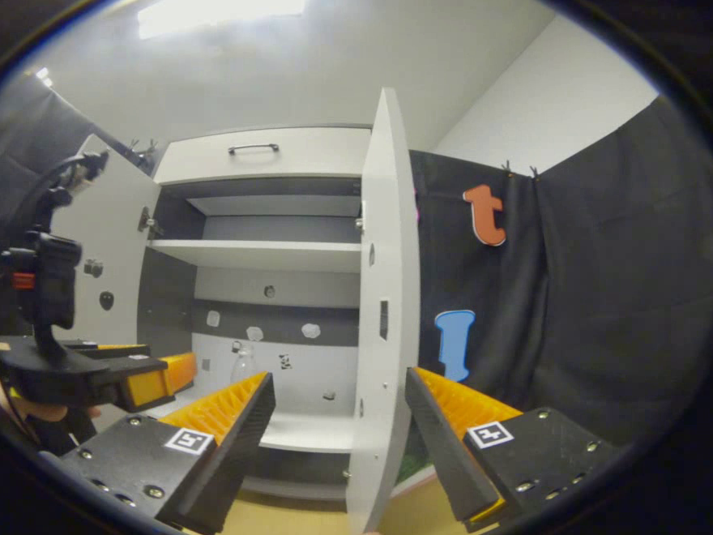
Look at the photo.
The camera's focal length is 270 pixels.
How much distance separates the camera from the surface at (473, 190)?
86.5 centimeters.
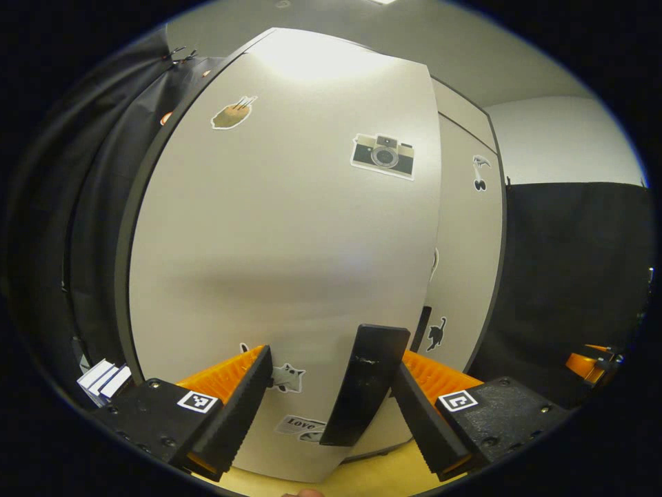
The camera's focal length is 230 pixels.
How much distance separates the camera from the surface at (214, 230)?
12.6 centimeters.
